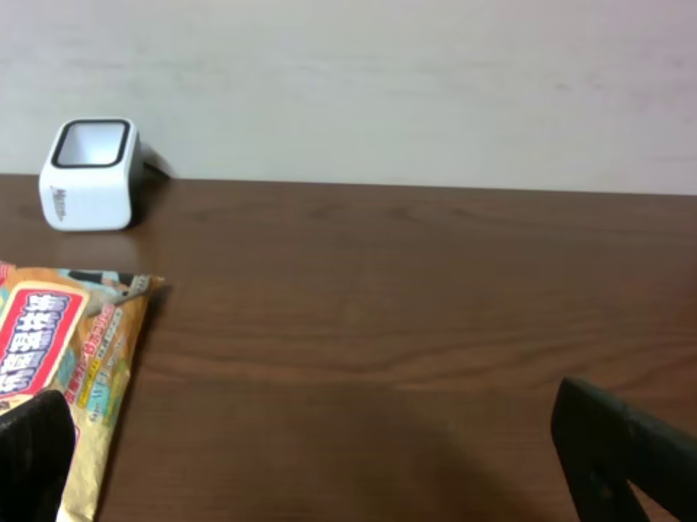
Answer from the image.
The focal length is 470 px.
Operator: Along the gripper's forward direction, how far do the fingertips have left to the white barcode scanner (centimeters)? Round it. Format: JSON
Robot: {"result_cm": 39}
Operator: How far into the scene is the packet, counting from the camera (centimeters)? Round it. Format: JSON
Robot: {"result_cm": 28}
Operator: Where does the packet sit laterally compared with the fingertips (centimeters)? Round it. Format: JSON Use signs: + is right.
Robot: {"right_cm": -15}
